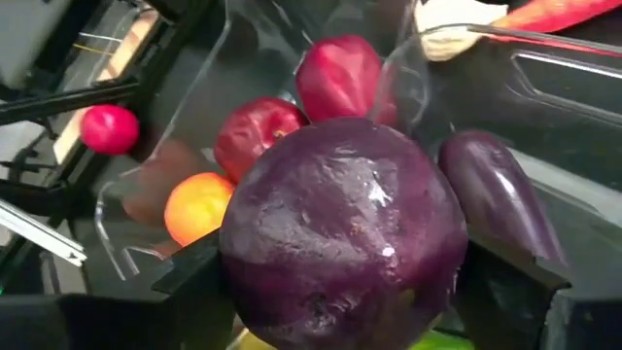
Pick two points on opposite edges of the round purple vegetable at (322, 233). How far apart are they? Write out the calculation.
True span: about 6.3 cm
Opposite edges: (220, 233), (466, 233)
Apparent span = 466 - 220 = 246 px
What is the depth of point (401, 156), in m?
0.077
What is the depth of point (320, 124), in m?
0.084
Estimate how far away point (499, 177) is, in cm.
18.0
